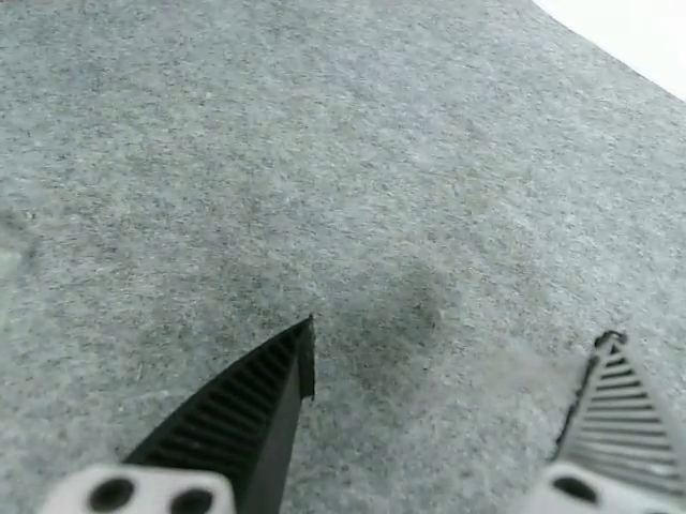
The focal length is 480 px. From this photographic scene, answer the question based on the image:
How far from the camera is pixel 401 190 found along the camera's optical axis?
9.37 inches

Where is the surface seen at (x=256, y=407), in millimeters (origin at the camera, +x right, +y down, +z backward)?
(-17, 30, -97)

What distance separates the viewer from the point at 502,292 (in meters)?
0.209

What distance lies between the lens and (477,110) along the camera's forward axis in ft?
0.969

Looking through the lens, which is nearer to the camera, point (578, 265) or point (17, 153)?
point (17, 153)

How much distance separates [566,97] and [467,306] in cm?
20.4

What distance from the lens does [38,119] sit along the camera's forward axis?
21.9 centimetres

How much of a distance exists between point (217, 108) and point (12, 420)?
16.7 centimetres

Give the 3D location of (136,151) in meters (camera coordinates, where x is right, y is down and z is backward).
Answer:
(-0.093, -0.048, -0.219)

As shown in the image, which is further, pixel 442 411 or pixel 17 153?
pixel 17 153

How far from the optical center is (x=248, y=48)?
0.288m

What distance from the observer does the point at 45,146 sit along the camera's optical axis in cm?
21.0

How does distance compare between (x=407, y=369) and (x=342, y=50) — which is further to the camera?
(x=342, y=50)

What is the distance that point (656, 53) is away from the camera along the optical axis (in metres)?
0.395

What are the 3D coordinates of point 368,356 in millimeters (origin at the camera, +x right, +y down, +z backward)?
(9, 37, -177)

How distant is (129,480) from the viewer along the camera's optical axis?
0.238 feet

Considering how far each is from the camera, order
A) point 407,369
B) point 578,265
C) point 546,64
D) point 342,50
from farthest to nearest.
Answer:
point 546,64, point 342,50, point 578,265, point 407,369

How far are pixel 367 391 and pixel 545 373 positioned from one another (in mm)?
72

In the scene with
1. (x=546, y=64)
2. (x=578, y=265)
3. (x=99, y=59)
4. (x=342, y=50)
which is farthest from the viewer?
(x=546, y=64)

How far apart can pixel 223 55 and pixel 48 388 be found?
0.670ft

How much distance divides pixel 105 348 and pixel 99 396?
0.017m

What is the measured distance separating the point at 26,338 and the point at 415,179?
0.582ft

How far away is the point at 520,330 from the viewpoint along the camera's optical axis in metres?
0.198
